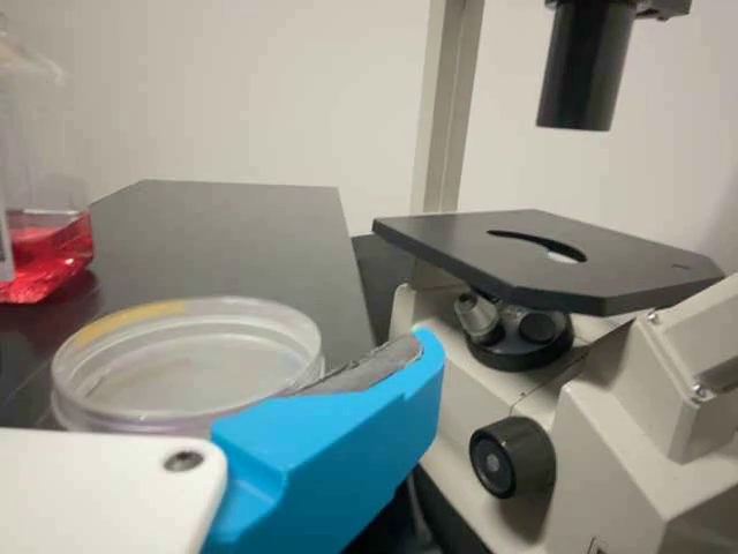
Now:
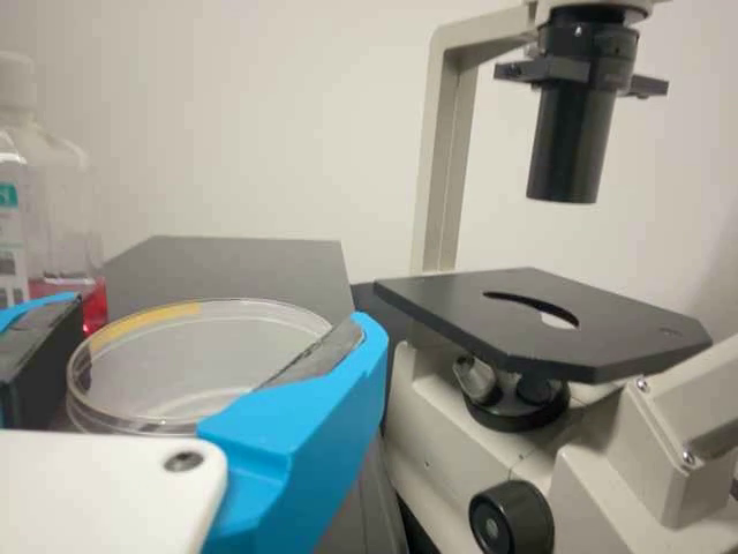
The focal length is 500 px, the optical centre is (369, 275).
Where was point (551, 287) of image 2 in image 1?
[557, 227]
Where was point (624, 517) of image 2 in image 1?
[629, 450]
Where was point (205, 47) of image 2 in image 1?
out of view
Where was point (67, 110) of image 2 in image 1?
[50, 51]
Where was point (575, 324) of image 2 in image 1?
[583, 260]
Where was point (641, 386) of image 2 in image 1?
[652, 318]
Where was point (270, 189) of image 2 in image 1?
[264, 137]
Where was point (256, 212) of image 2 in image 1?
[250, 162]
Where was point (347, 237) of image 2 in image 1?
[344, 184]
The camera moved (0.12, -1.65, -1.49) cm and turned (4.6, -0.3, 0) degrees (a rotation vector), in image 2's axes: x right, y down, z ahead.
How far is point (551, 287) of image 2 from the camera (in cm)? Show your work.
In image 1: (557, 227)
Lens distortion: small
Corrected for the turn = (557, 227) rotated by (-4.6, 0.3, 0) degrees = (559, 267)
Shift in y = 267 − 287 = -20 px
Pixels from centre = 267 − 275 = -8 px
Depth = (focal length × move down − pixels from centre × move ahead) / shift = (500 × (-1.65) − (-8) × (-1.49)) / (-20) = (-825 − 11.92) / (-20) = -836.92 / (-20) = 41.8 cm
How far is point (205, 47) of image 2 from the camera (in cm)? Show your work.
In image 1: out of view, so can't triangulate
Estimated depth ≈ 101.3 cm
